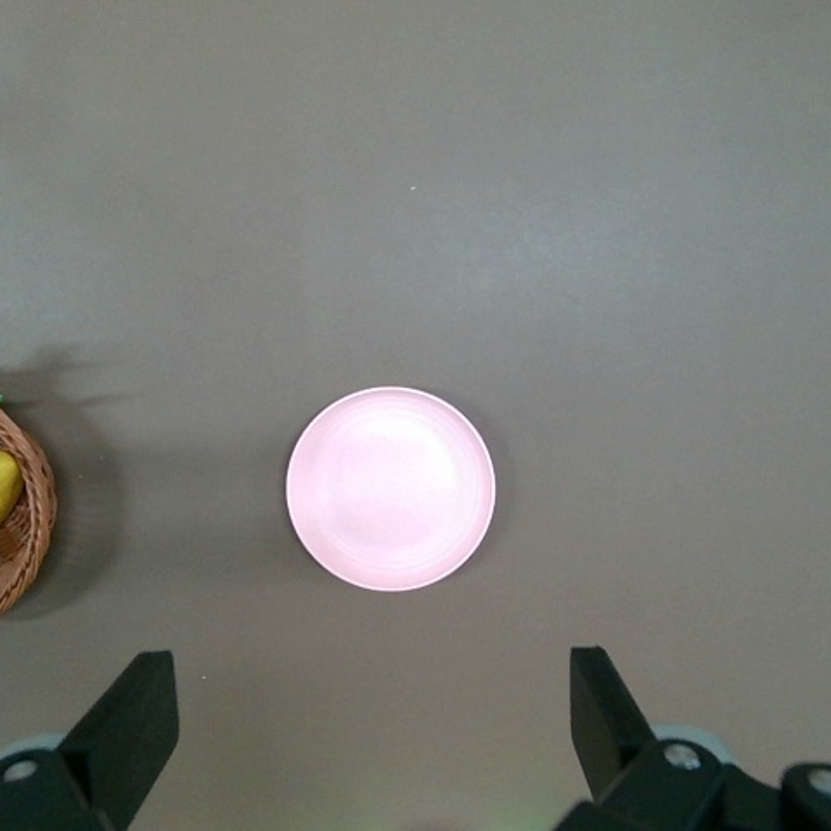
### Can you tell how far the pink plate is from the camera?
about 64.9 centimetres

### Width of the pink plate greater than 46 centimetres? Return a boolean.
false

